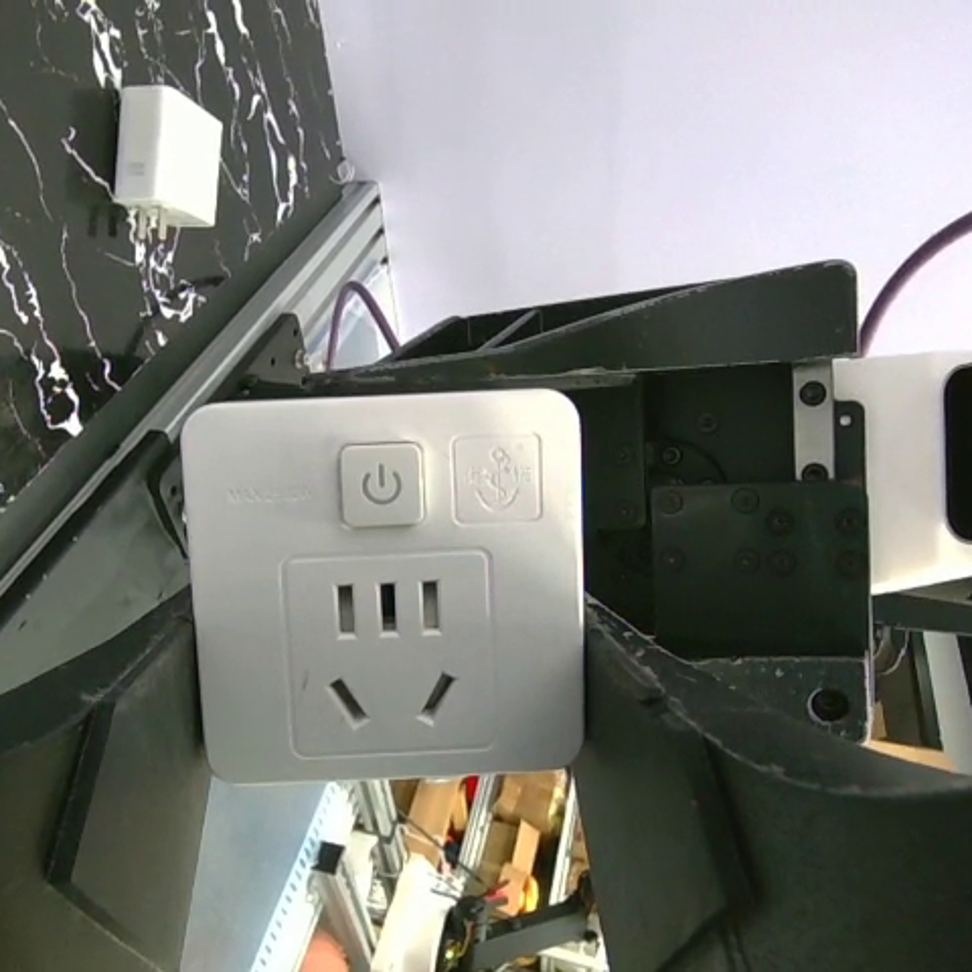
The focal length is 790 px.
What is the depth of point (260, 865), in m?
0.660
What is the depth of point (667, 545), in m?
0.200
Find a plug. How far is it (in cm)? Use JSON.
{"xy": [171, 140], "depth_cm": 39.5}
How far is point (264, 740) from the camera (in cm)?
11.7
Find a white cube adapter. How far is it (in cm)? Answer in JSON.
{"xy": [387, 545], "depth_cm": 11.5}
